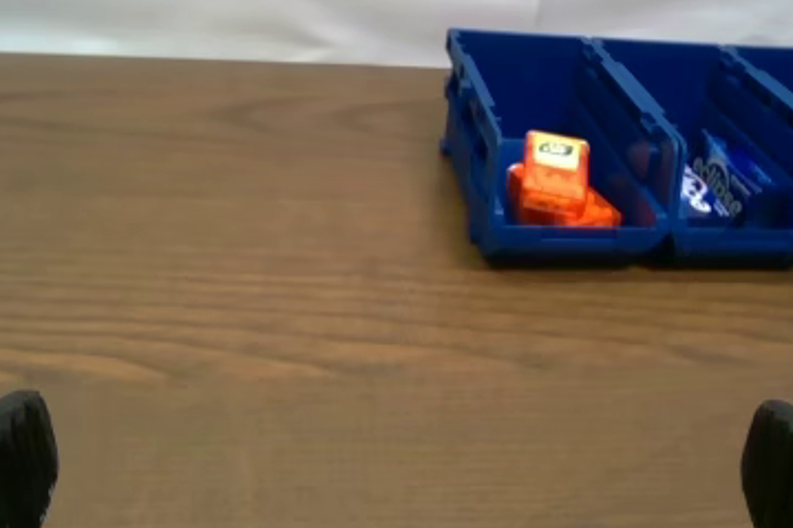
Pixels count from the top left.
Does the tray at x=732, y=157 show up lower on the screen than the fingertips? No.
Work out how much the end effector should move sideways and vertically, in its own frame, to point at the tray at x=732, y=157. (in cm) You'd move 19 centimetres to the right and 11 centimetres down.
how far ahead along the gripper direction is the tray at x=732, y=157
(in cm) Roughly 34 centimetres.
